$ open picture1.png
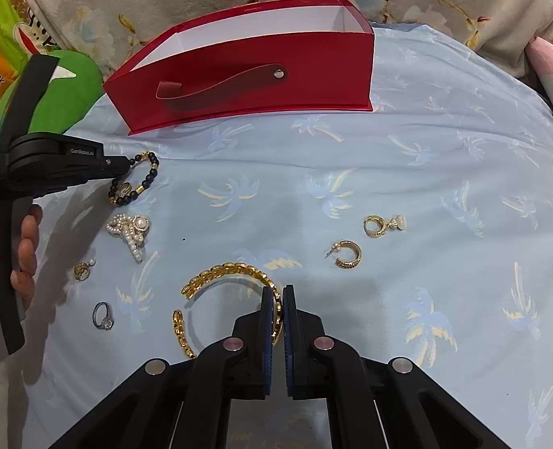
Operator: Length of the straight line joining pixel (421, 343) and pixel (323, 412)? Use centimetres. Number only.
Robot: 6.3
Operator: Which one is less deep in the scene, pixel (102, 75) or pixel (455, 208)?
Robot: pixel (455, 208)
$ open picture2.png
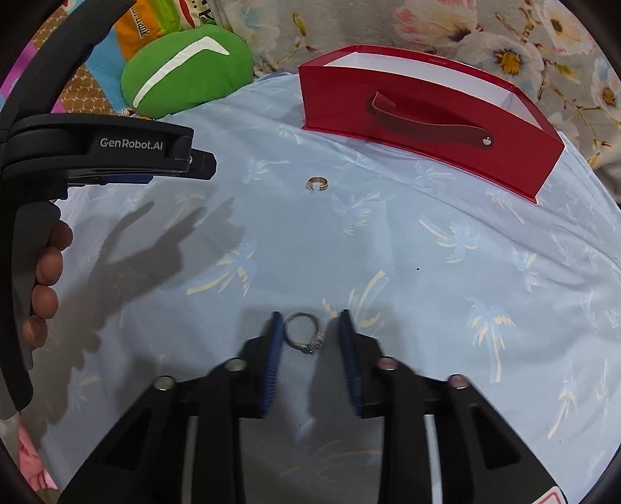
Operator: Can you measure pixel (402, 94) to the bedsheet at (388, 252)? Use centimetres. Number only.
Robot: 17.8
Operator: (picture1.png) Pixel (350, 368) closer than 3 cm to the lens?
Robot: nope
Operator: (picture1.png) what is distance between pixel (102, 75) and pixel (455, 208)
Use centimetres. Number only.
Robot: 82.6
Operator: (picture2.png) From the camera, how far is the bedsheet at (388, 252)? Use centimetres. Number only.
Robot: 15.5
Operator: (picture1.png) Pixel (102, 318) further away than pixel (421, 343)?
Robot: yep
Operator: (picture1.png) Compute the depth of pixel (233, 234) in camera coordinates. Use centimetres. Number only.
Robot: 16.7
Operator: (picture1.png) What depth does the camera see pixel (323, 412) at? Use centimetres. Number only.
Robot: 9.5
